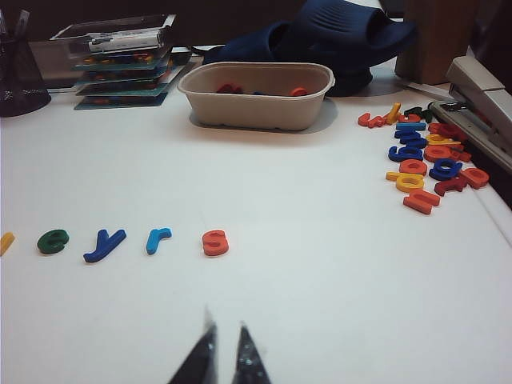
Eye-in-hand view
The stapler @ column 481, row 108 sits 374mm from the camera.
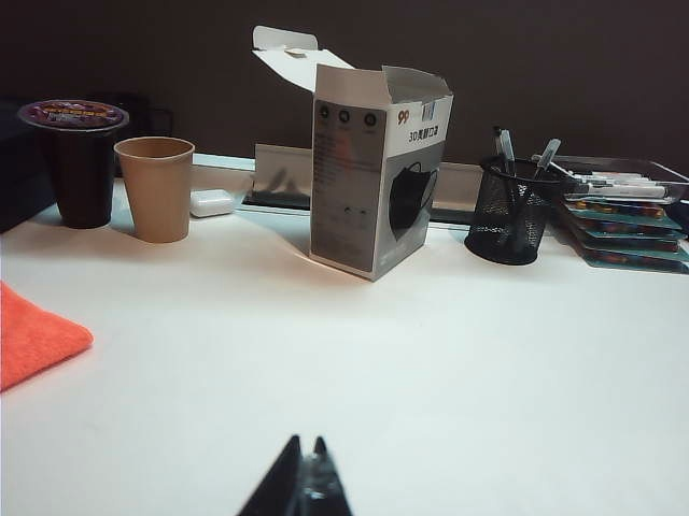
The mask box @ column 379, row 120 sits 413mm from the camera.
